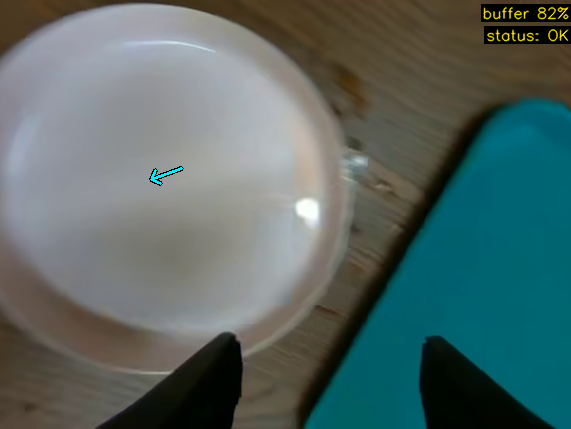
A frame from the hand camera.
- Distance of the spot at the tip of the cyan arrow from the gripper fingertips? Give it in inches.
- 6.6 in.
